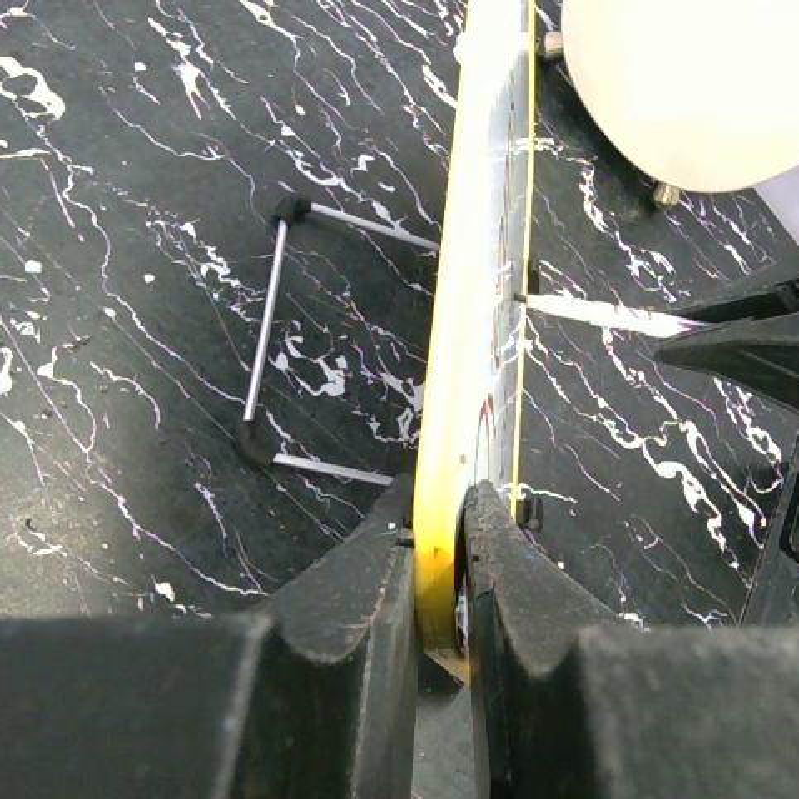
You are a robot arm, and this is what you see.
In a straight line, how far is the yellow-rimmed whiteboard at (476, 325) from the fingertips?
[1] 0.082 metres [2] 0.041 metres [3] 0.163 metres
[2] 0.041 metres

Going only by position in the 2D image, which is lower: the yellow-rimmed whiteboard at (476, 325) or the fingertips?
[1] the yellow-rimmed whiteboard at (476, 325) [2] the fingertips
[2] the fingertips

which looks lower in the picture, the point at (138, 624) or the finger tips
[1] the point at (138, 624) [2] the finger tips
[1] the point at (138, 624)

